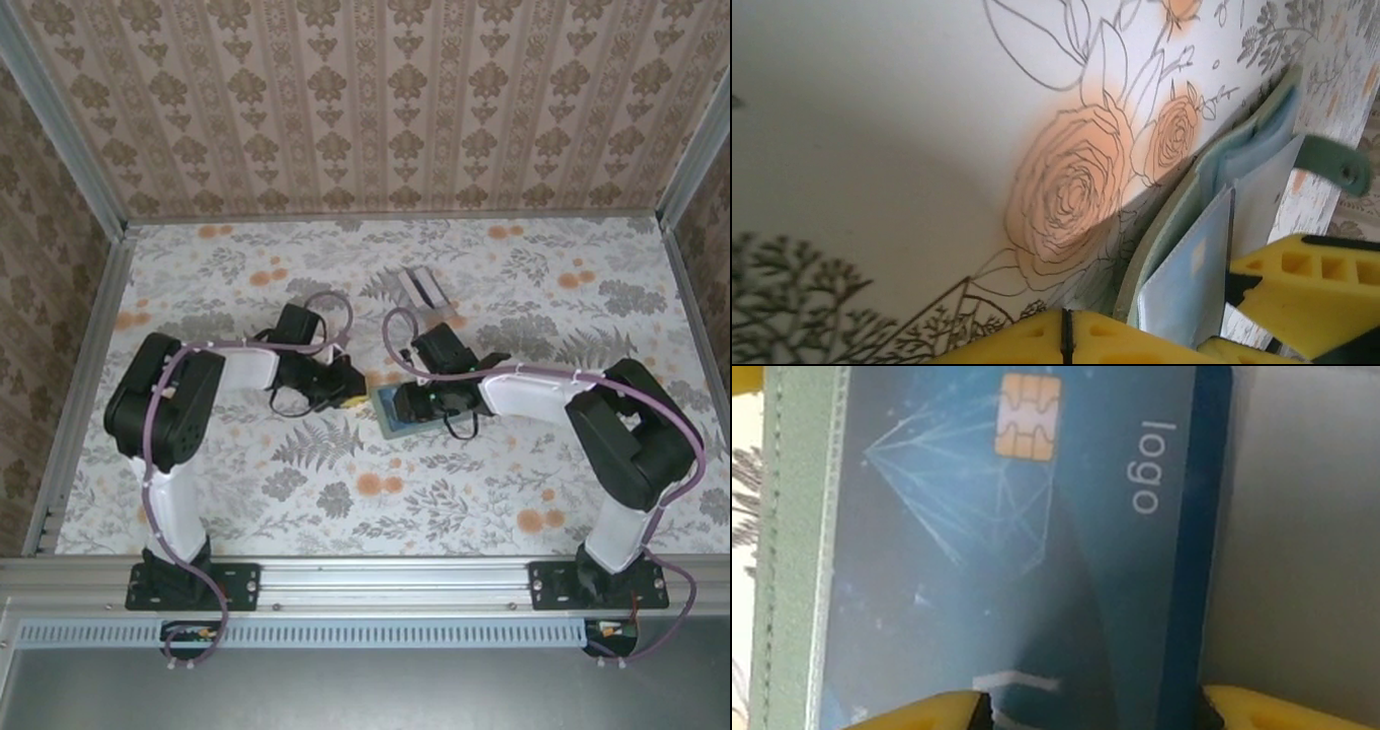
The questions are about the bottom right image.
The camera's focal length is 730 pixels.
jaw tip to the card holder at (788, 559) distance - 5 cm
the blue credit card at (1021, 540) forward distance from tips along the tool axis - 1 cm
